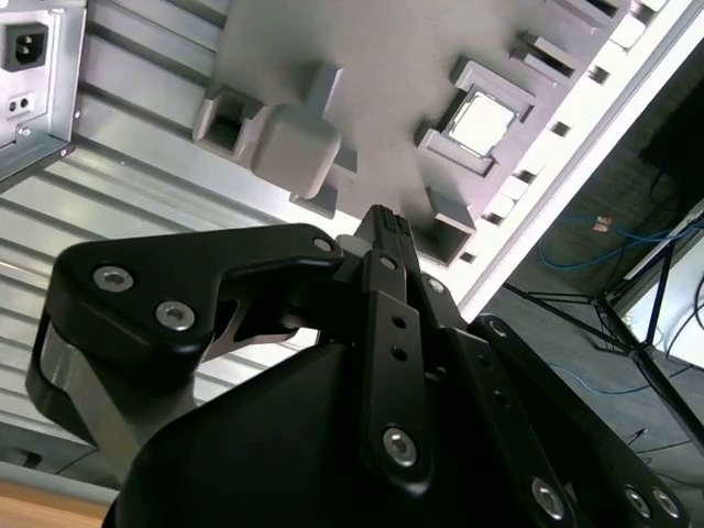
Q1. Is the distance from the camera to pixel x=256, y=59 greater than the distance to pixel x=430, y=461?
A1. Yes.

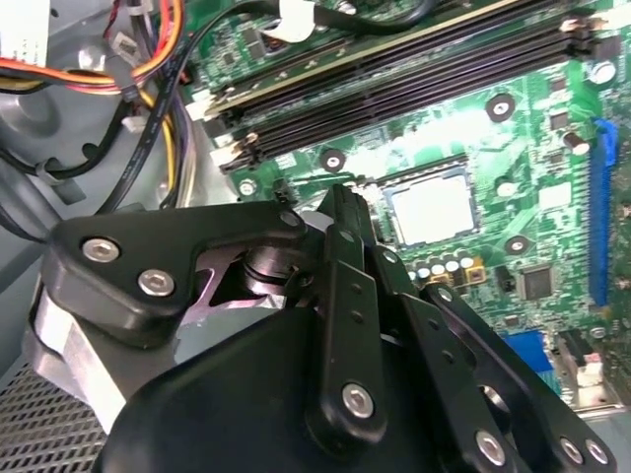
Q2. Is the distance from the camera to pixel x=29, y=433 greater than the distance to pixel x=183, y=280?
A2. Yes.

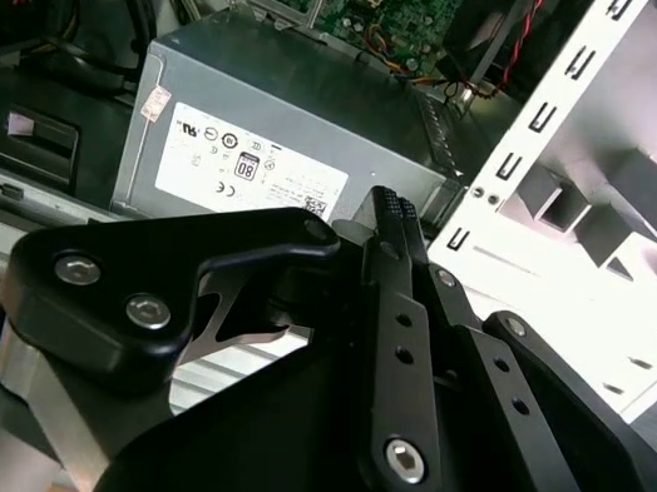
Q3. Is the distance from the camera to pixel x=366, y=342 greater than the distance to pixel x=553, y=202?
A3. No.

